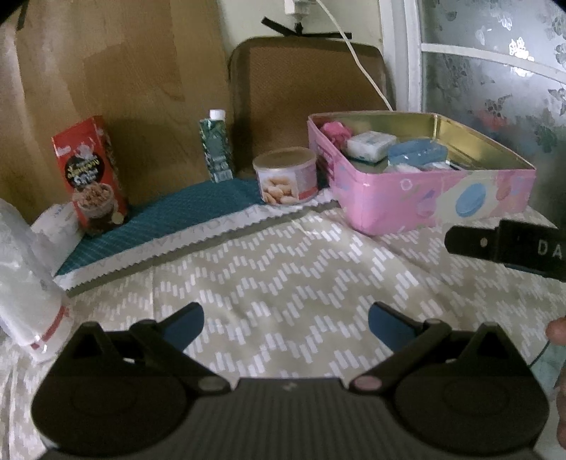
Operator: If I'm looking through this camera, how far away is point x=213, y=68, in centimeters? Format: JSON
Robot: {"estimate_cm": 38.8}
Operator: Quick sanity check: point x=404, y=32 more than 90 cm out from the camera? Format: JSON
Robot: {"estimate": false}
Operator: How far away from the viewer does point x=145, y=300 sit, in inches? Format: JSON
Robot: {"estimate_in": 8.8}
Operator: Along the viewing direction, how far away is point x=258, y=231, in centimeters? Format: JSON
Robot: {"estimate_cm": 29.3}
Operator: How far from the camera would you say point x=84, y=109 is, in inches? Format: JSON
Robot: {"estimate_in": 12.5}
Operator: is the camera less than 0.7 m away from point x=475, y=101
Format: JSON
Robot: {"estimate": true}
